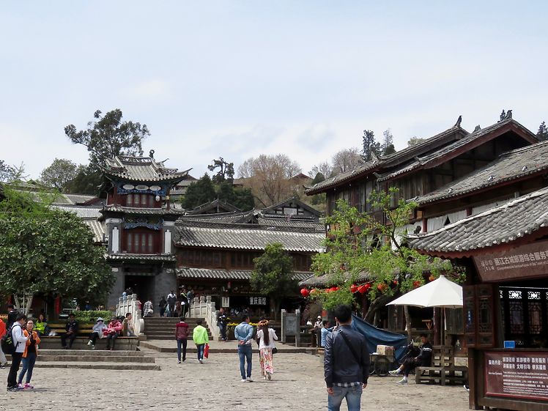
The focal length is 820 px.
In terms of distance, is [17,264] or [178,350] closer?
[178,350]

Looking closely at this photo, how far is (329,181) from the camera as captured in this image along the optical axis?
4245cm

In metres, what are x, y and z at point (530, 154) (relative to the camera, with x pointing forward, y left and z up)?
(30.71, -9.52, 1.91)

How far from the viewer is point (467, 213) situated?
29.9m

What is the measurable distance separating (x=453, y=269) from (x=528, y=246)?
1154cm

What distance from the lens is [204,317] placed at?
42.6m

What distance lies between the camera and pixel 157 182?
5295 centimetres

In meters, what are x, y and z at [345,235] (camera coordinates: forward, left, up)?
(30.16, -2.62, -1.10)

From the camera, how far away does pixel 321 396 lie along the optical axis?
17.0 meters

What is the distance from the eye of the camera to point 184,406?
47.0ft

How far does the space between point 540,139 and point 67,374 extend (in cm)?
2306

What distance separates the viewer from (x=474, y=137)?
33.5 metres

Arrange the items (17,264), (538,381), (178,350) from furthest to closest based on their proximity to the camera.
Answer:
(17,264)
(178,350)
(538,381)

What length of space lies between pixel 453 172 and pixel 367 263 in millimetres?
9451

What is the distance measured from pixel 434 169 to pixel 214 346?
11840 millimetres

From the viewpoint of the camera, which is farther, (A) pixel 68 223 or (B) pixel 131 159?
(B) pixel 131 159

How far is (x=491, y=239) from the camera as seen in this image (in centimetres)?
1341

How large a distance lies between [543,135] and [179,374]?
57517 millimetres

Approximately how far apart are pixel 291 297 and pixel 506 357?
38.3 m

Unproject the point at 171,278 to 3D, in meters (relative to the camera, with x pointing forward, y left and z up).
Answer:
(52.60, 6.60, -4.68)

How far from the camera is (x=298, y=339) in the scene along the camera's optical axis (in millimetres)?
37802

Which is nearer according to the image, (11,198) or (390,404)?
(390,404)

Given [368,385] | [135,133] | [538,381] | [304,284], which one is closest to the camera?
[538,381]
